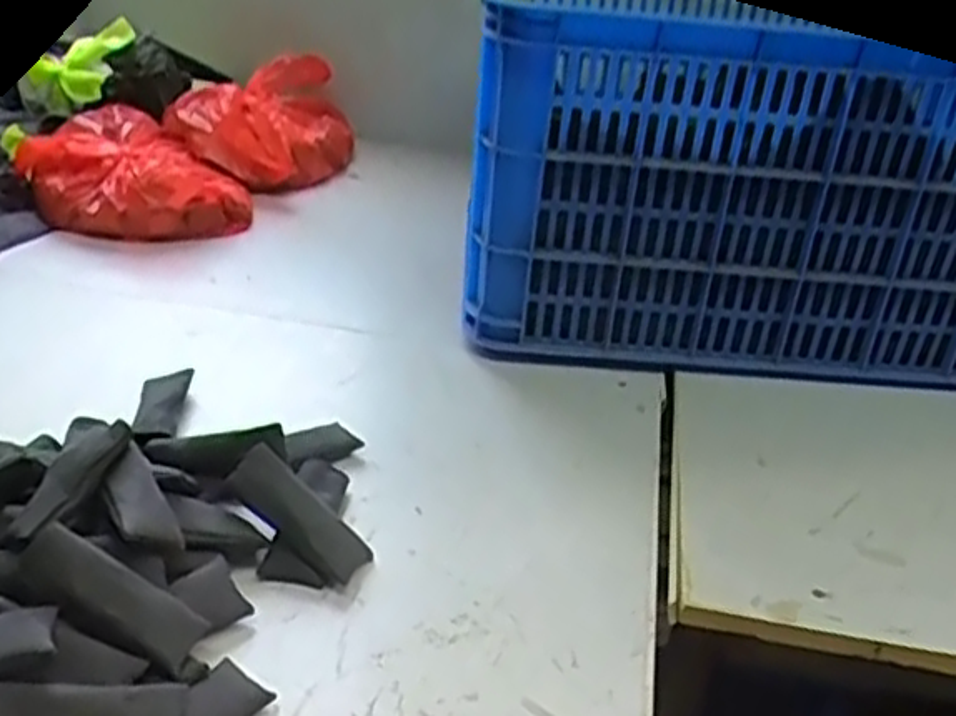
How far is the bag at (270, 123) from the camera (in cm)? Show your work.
Opposite edges: (165, 129), (331, 68)
Real span ≈ 22.2 cm
Apparent span = √((331 - 165)² + (129 - 68)²) = 177 px
Focal length ≈ 980 px
Depth = focal length × real span / apparent span = 980 × 22.2 / 177 = 122.9 cm
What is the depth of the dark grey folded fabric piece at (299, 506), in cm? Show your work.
Opposite edges: (241, 460), (354, 573)
Real span ≈ 10.5 cm
Apparent span = √((354 - 241)² + (573 - 460)²) = 160 px
Depth = focal length × real span / apparent span = 980 × 10.5 / 160 = 64.3 cm
